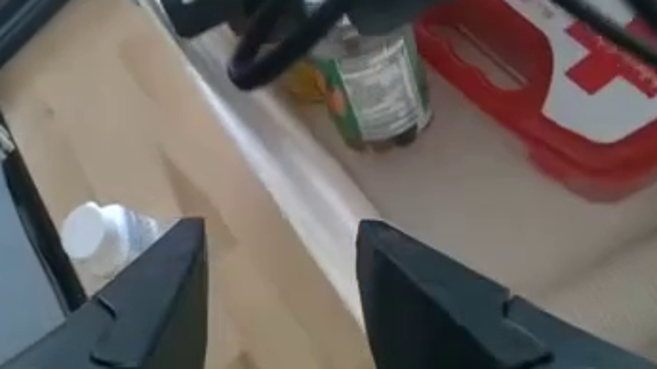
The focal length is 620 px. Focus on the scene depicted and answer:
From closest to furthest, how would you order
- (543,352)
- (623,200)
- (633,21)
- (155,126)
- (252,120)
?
(543,352) → (252,120) → (633,21) → (623,200) → (155,126)

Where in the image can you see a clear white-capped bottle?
(378, 88)

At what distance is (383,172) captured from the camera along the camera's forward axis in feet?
1.438

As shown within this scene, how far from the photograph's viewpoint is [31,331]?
150.8 cm

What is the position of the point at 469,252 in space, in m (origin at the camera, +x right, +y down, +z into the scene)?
(0.085, 0.041, 0.404)

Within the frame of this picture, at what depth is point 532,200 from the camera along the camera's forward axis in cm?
39.9

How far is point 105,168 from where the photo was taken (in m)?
0.533

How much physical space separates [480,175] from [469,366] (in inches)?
13.96

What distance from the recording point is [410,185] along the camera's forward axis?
430 millimetres

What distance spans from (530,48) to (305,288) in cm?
21.2

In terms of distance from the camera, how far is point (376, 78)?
1.167ft

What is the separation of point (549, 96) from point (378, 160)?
0.136 meters

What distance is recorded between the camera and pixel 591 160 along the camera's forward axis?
0.328 m

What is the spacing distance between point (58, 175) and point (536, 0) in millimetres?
426

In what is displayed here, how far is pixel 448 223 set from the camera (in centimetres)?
41.3

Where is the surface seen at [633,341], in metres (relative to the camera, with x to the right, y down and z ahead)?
(0.147, 0.076, 0.336)

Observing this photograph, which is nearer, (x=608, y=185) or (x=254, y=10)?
(x=254, y=10)

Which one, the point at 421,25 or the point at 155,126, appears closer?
the point at 421,25
